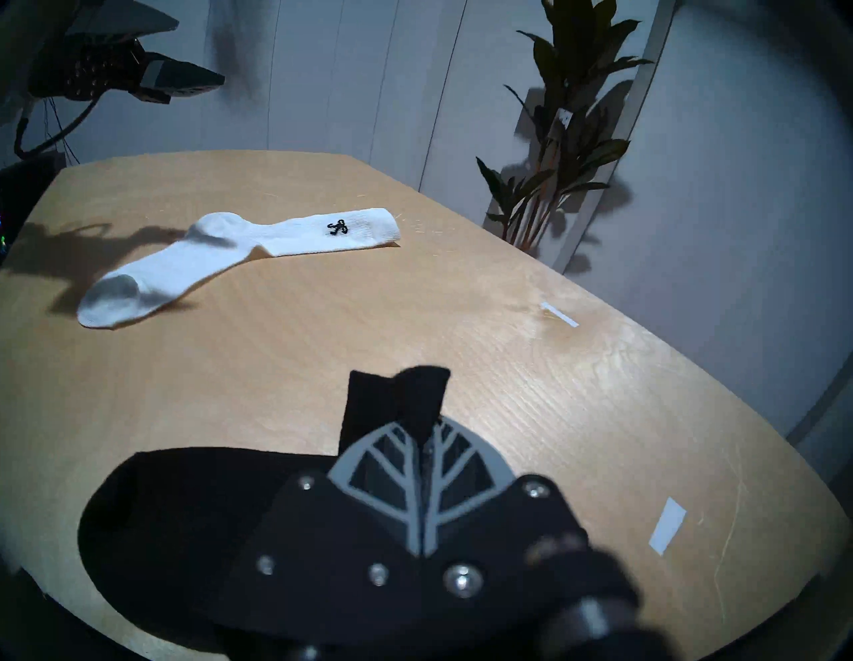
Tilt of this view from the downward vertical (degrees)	55 degrees
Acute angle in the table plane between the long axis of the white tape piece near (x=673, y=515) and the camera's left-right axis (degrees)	36 degrees
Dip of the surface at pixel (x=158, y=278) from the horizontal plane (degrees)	2 degrees
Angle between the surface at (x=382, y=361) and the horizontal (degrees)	0 degrees
